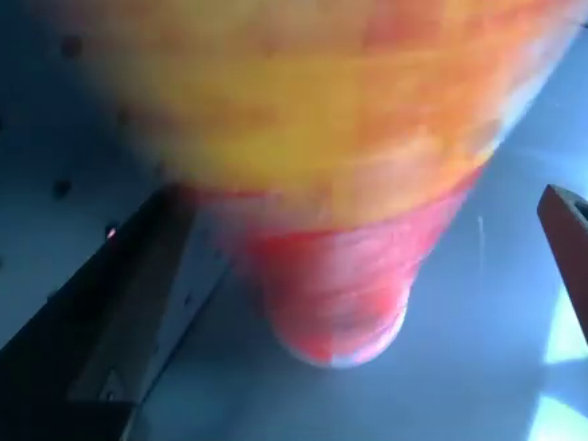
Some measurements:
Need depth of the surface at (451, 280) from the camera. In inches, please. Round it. 8in
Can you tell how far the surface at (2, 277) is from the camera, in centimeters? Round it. 12cm
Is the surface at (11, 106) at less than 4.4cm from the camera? no
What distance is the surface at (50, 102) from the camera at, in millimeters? 107mm
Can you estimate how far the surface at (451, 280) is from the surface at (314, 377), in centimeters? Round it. 8cm
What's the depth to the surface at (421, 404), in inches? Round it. 7in
